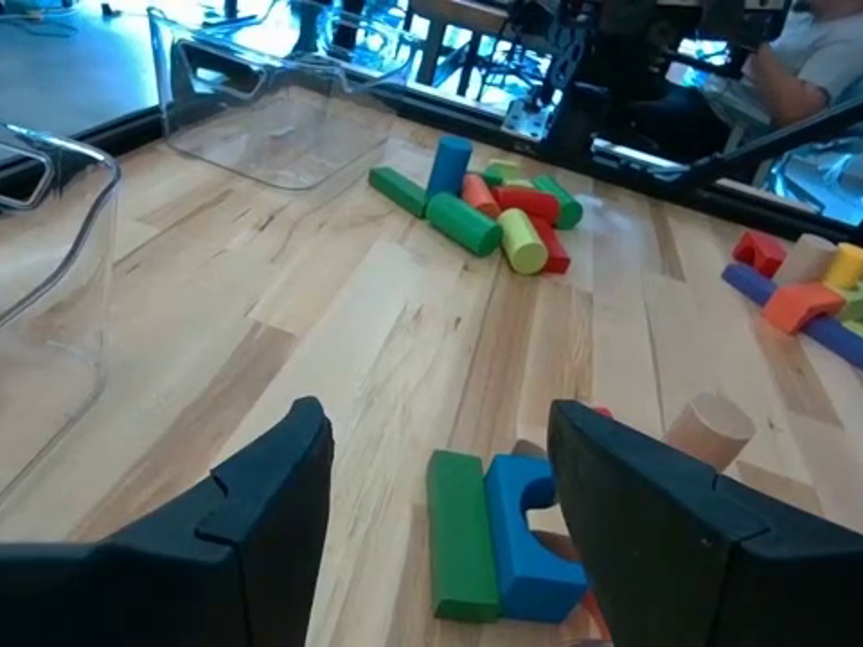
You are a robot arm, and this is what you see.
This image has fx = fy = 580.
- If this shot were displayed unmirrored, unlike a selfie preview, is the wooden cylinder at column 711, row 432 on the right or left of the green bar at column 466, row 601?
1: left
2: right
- 2: right
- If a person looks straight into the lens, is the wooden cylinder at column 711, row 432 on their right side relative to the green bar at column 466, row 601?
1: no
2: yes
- 1: no
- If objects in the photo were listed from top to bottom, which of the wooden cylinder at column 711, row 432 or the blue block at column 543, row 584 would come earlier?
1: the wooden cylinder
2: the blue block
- 1: the wooden cylinder
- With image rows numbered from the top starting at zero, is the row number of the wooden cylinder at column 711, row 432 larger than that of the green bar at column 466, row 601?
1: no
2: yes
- 1: no
